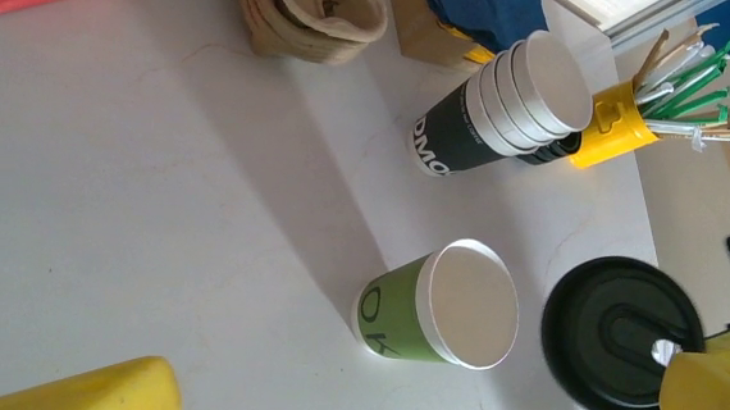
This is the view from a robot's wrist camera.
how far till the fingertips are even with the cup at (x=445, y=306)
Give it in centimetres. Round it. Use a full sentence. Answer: Only counting the approach direction, the cup at (x=445, y=306) is forward of the fingertip plane by 21 centimetres.
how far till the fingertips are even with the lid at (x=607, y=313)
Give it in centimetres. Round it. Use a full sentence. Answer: Only counting the approach direction, the lid at (x=607, y=313) is forward of the fingertip plane by 14 centimetres.
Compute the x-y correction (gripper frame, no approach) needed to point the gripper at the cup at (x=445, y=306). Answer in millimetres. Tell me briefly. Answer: Move 20 millimetres to the right and 145 millimetres down.
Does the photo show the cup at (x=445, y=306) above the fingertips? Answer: Yes.
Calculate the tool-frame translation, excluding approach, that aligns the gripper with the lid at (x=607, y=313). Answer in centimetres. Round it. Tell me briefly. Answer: Go 10 centimetres to the right and 10 centimetres down.
